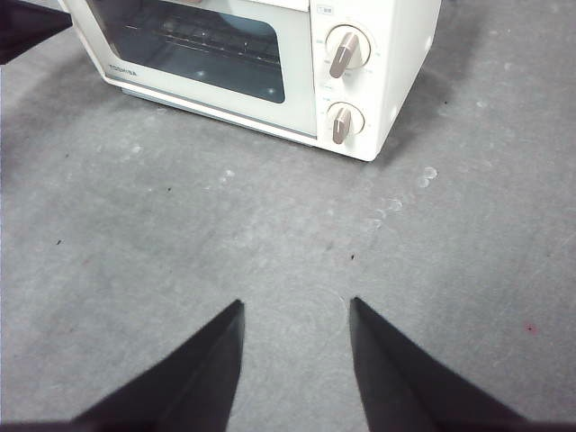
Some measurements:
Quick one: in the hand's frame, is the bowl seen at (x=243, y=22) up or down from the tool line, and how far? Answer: Move 3.9 in up.
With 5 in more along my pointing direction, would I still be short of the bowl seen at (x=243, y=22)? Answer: yes
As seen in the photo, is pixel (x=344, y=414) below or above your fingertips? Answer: In the photo, pixel (x=344, y=414) is below the fingertips.
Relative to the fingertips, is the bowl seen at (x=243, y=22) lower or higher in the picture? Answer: In the picture, the bowl seen at (x=243, y=22) appears higher than the fingertips.
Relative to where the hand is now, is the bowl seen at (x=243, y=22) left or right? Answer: My answer: left.
